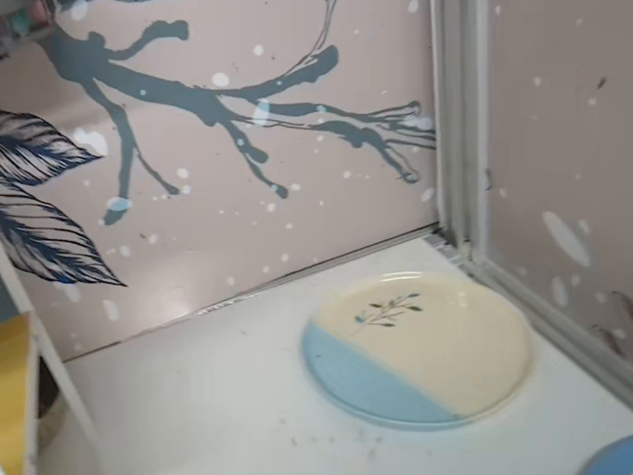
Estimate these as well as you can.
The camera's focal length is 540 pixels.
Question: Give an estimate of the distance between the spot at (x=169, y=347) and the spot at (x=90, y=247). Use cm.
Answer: 15.7 centimeters

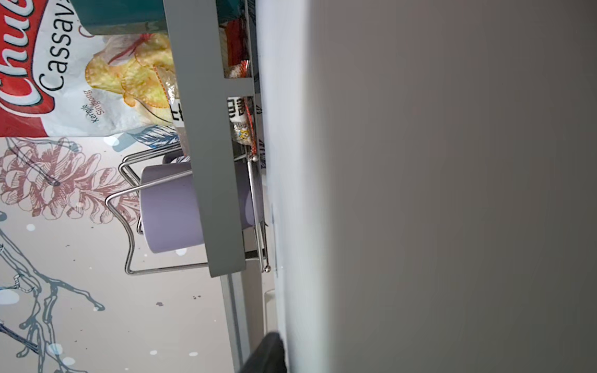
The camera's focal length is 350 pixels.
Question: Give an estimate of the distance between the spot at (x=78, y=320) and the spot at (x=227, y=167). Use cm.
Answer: 42.1 centimeters

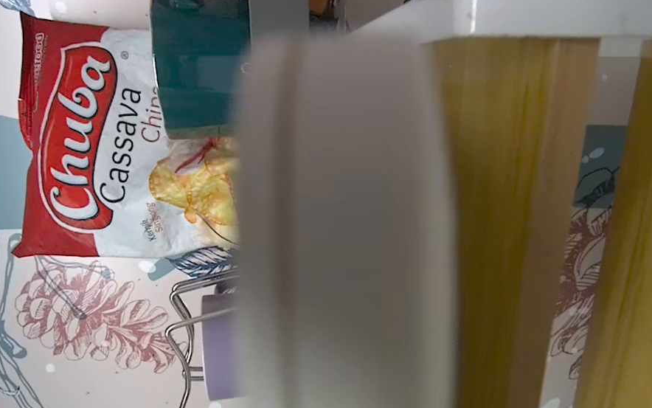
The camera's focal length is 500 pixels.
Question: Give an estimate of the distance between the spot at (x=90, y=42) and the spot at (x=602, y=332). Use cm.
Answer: 44.4 centimeters

